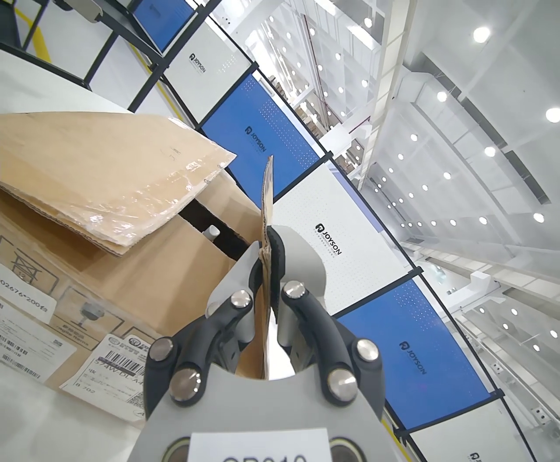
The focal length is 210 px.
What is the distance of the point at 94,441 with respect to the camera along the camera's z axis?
0.556 ft

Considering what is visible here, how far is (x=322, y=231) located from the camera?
237.0cm

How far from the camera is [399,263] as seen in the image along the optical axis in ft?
6.80

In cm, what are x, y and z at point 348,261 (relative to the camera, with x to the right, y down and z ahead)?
(77.3, 34.6, 227.0)

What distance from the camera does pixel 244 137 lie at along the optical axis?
8.523 feet

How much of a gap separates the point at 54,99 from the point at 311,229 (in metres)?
2.22

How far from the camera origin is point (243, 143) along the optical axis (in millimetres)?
2612

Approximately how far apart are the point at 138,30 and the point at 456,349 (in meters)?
3.07

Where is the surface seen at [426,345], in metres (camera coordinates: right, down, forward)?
(1.466, 1.112, 1.987)

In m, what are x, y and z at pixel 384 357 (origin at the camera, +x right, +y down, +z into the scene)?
(1.118, 1.308, 2.139)

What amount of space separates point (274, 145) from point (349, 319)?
2117 mm

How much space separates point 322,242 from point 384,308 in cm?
91.0

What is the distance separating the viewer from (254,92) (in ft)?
8.30

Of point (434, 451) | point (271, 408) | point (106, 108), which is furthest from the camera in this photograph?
point (434, 451)

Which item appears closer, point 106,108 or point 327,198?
point 106,108

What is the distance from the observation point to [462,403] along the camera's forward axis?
1.86 meters

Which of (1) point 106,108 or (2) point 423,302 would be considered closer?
(1) point 106,108

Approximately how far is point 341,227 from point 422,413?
2035 mm

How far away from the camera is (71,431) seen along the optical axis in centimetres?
16.2

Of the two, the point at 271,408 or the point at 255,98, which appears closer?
the point at 271,408

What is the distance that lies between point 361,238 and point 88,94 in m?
2.24

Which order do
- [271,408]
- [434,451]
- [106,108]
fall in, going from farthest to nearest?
[434,451]
[106,108]
[271,408]

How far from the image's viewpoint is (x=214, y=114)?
2.71 meters
